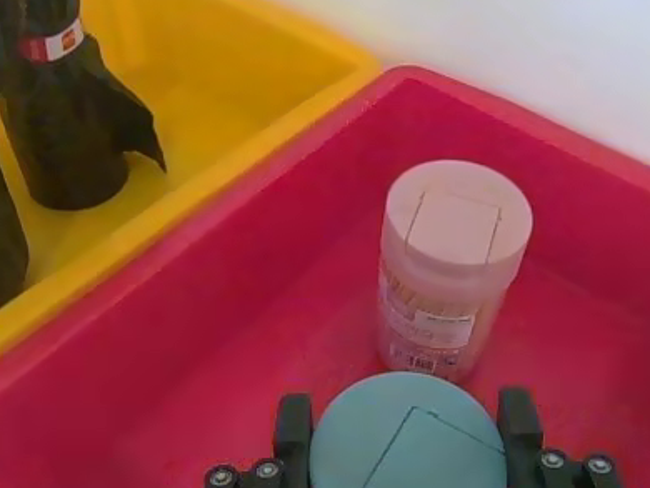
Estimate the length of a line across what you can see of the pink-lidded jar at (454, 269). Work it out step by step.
Physical span: about 4.5 cm
Edge pixels: (380, 253), (512, 283)
Span in the image = sqrt((512 - 380)^2 + (283 - 253)^2) = 135 px
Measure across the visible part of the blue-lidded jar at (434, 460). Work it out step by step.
Physical span: about 4.5 cm
Edge pixels: (308, 464), (503, 458)
Span in the image = sqrt((503 - 308)^2 + (464 - 458)^2) = 195 px
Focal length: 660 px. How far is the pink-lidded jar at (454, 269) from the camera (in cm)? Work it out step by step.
Distance = focal length * physical span / span in the image = 660 * 4.5 / 135 = 22.0 cm
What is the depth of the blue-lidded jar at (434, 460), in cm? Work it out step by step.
Distance = focal length * physical span / span in the image = 660 * 4.5 / 195 = 15.2 cm
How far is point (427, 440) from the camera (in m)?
0.154
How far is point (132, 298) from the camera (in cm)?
20.5
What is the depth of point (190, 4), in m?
0.336
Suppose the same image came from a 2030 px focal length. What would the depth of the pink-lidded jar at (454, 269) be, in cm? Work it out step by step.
Distance = focal length * physical span / span in the image = 2030 * 4.5 / 135 = 67.7 cm
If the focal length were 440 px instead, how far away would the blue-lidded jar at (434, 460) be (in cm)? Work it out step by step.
Distance = focal length * physical span / span in the image = 440 * 4.5 / 195 = 10.2 cm
